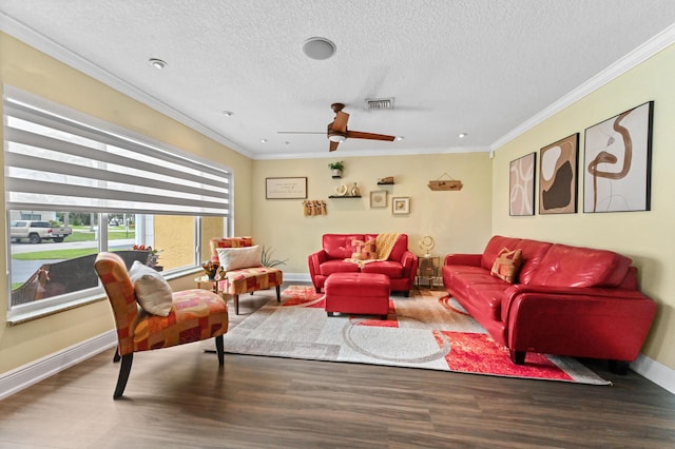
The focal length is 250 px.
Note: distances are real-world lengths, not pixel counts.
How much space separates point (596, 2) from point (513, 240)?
8.71ft

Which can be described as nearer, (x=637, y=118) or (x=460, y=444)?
(x=460, y=444)

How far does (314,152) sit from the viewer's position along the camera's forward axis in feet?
16.7

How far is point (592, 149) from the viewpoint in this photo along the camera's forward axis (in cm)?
251

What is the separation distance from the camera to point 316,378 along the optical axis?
77.2 inches

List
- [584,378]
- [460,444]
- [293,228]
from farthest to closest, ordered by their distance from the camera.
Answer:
[293,228]
[584,378]
[460,444]

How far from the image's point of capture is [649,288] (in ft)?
6.63

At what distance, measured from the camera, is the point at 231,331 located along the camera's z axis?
2771mm

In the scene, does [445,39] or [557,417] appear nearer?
[557,417]

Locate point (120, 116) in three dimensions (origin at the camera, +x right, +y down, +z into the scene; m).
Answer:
(-2.19, -1.09, 2.56)

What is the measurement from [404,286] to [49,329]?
385 centimetres

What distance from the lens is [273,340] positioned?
254 cm

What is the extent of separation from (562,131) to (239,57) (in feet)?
11.6

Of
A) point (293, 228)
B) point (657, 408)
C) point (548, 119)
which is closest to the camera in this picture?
point (657, 408)

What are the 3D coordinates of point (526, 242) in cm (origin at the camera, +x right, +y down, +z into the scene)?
(241, 23, 323)

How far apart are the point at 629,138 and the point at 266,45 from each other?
3117 mm

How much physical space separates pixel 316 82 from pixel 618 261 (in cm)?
301

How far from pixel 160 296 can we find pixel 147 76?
2095mm

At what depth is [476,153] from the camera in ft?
15.4

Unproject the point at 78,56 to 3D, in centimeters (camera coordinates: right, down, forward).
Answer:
(-218, -142, 214)

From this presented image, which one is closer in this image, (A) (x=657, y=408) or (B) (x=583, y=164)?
(A) (x=657, y=408)

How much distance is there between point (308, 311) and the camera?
132 inches

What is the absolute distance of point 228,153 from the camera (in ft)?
14.7
